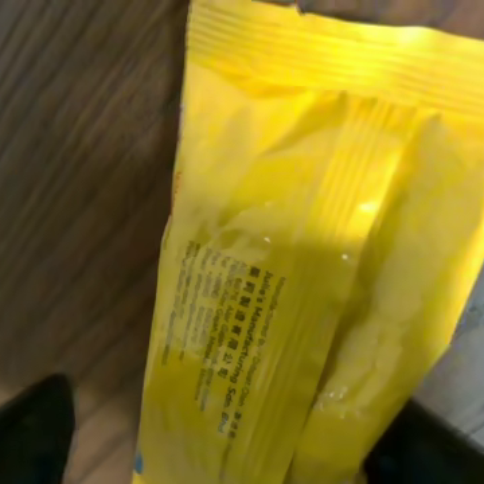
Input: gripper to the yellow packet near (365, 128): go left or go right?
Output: The yellow packet near (365, 128)? right.
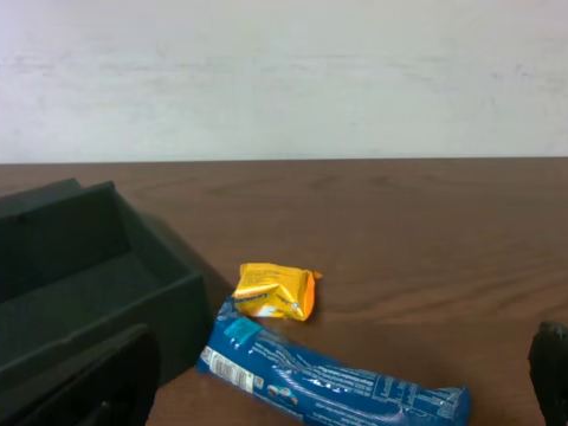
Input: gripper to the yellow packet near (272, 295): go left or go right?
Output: The yellow packet near (272, 295)? left.
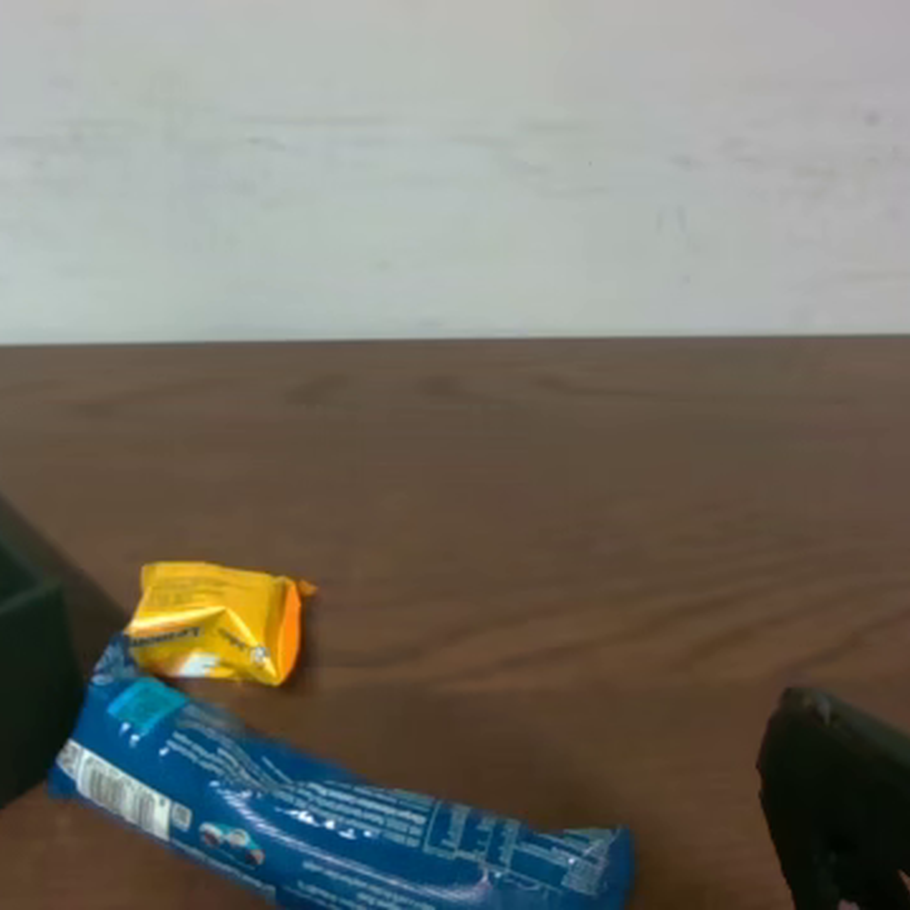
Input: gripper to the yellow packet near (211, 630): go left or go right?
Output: The yellow packet near (211, 630)? left.
